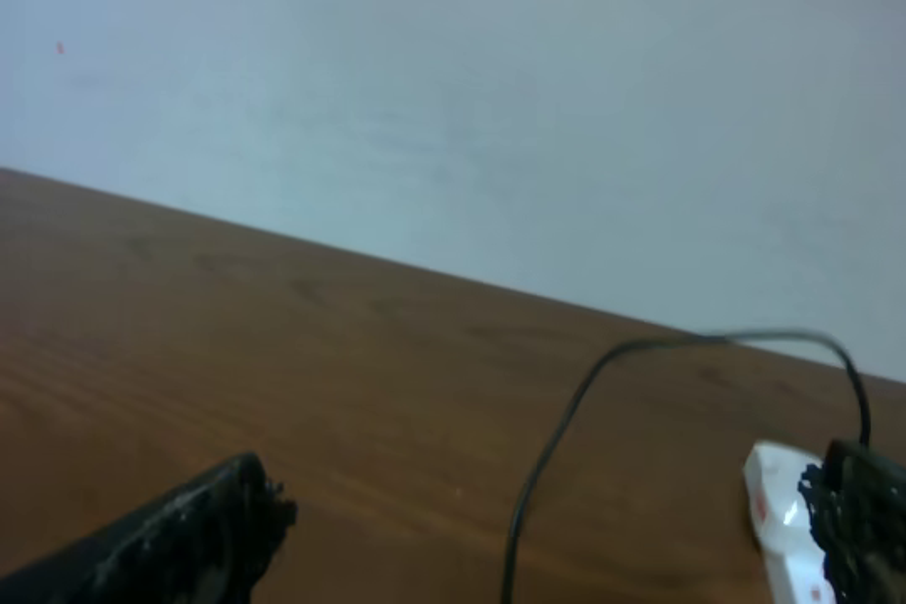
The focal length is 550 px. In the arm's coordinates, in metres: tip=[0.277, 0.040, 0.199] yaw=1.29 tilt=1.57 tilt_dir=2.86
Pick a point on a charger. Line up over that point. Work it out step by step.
Charger: at (554, 443)
Going straight down, the gripper lands: below the image
Error right in the image ≈ 0.043 m
Error up in the image ≈ 0.253 m
Image right, in the arm's axes = (cos(yaw), sin(yaw)) = (cos(1.29), sin(1.29)) = (0.277, 0.961)
Image up, in the arm's axes = (-sin(yaw), cos(yaw)) = (-0.961, 0.277)
Move = error right · image right + error up · image up = 0.043 · (0.277, 0.961) + 0.253 · (-0.961, 0.277) = (-0.231, 0.111) m
New position = tip + move = (0.277, 0.040) + (-0.231, 0.111) = (0.046, 0.151) m
Length of the move = √((-0.231)² + 0.111²) = 0.256 m
Lined up before moving (within 0.02 m)? 0.256 ≥ 0.02, so no
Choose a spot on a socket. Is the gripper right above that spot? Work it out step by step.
Socket: at (781, 520)
Going straight down, the gripper lands: below the image
Error right in the image ≈ 0.167 m
Error up in the image ≈ 0.162 m
Image right, in the arm's axes = (cos(yaw), sin(yaw)) = (cos(1.29), sin(1.29)) = (0.277, 0.961)
Image up, in the arm's axes = (-sin(yaw), cos(yaw)) = (-0.961, 0.277)
Move = error right · image right + error up · image up = 0.167 · (0.277, 0.961) + 0.162 · (-0.961, 0.277) = (-0.109, 0.205) m
New position = tip + move = (0.277, 0.040) + (-0.109, 0.205) = (0.168, 0.245) m
Length of the move = √((-0.109)² + 0.205²) = 0.232 m
Lined up (within 0.02 m)? 0.232 ≥ 0.02, so no
